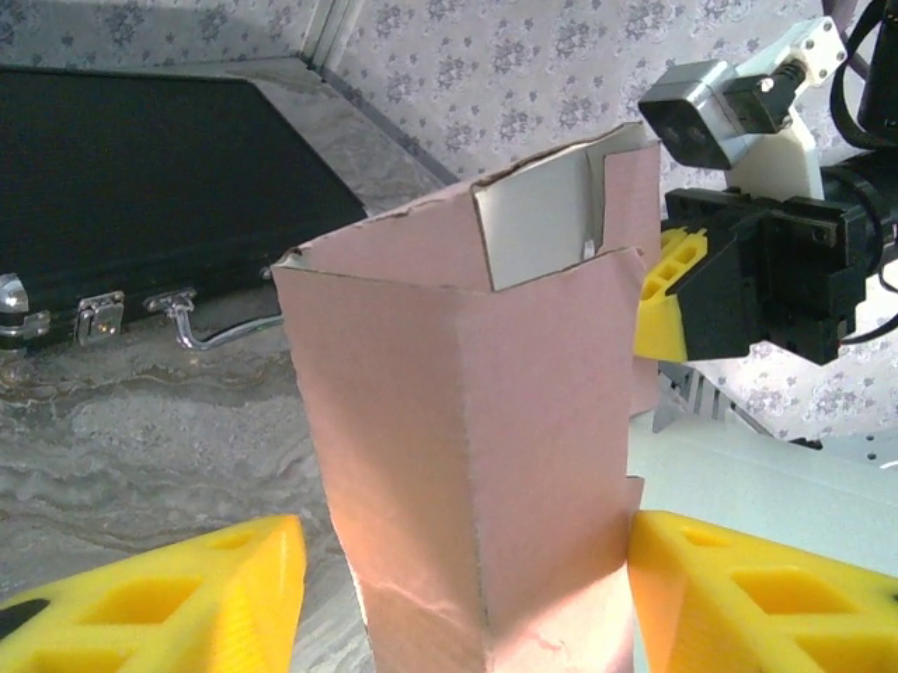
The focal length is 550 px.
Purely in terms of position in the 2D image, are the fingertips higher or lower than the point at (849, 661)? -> higher
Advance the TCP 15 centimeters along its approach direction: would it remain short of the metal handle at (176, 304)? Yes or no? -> yes
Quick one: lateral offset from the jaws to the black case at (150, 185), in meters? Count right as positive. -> -0.222
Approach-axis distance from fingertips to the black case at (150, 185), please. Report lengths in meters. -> 0.325
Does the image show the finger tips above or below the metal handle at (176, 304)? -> below
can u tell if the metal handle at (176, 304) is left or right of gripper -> left
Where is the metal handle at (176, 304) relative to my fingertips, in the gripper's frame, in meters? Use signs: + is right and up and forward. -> -0.197, -0.071, 0.279
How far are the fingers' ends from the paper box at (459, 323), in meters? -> 0.049
